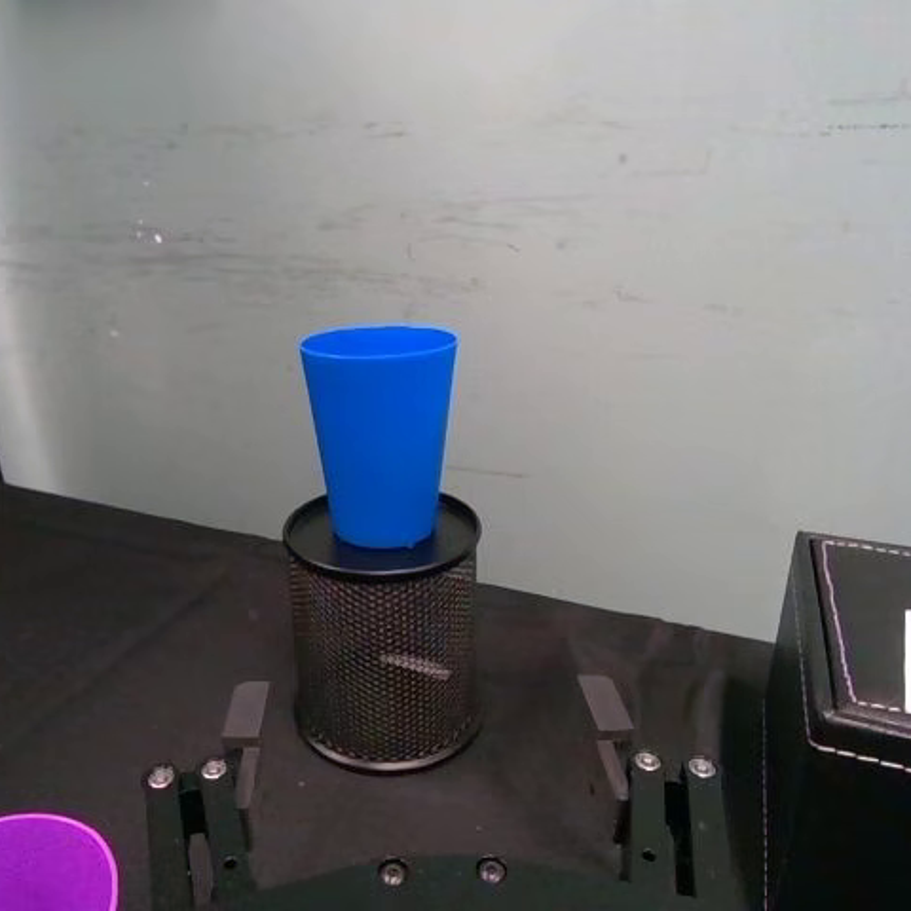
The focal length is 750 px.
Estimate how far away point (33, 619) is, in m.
0.436
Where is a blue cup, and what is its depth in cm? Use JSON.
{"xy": [380, 380], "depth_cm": 27.0}
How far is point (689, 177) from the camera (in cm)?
60.2
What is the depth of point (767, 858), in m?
0.257
